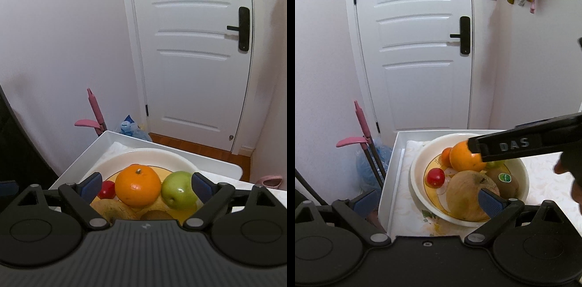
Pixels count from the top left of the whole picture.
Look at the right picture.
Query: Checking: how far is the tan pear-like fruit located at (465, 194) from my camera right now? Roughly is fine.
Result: 19 centimeters.
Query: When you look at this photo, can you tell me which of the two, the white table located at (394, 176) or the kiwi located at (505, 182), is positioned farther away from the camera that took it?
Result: The white table.
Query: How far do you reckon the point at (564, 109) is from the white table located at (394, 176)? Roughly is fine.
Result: 60 centimeters.
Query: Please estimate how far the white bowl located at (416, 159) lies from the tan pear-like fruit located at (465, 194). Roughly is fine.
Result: 12 centimeters.
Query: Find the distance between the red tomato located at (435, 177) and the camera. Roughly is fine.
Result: 25 centimeters.
